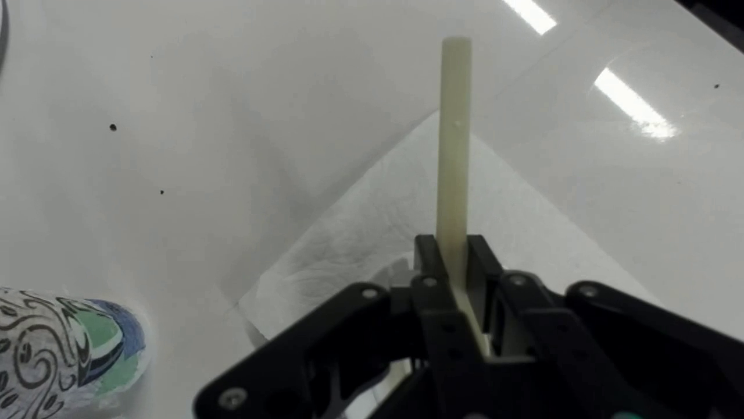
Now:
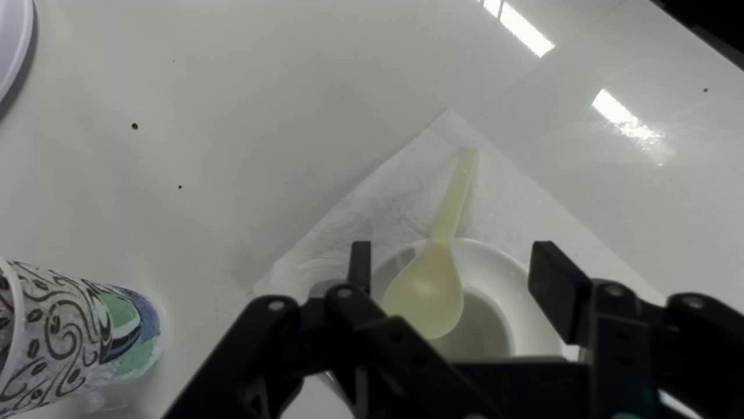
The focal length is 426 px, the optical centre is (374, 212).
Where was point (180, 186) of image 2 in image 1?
[162, 191]
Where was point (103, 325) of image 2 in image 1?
[81, 346]
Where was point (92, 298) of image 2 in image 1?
[67, 318]
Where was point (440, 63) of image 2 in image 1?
[433, 57]
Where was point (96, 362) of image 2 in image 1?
[75, 385]
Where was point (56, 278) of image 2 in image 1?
[26, 301]
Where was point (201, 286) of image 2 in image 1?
[187, 297]
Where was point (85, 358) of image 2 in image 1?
[62, 383]
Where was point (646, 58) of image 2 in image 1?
[653, 50]
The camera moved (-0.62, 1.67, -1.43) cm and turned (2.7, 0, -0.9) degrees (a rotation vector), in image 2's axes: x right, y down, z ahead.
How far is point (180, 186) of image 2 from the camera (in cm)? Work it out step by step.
In image 1: (162, 191)
Lens distortion: small
Corrected for the turn = (162, 191) rotated by (-2.7, 0, 0.9) degrees = (162, 208)
Parallax in y = 208 - 186 = 22 px
Pixels from centre = 208 - 212 = -4 px
Depth = (focal length * move down - pixels from centre * move ahead) / parallax = (426 * 1.67 - (-4) * (-1.43)) / 22 = (711.42 - 5.72) / 22 = 705.7 / 22 = 32.1 cm
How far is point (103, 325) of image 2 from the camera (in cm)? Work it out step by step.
In image 1: (81, 346)
Lens distortion: small
Corrected for the turn = (81, 346) rotated by (-2.7, 0, 0.9) degrees = (74, 364)
Parallax in y = 364 - 325 = 39 px
Pixels from centre = 364 - 212 = 152 px
Depth = (focal length * move down - pixels from centre * move ahead) / parallax = (426 * 1.67 - 152 * (-1.43)) / 39 = (711.42 - (-217.36)) / 39 = 928.78 / 39 = 23.8 cm
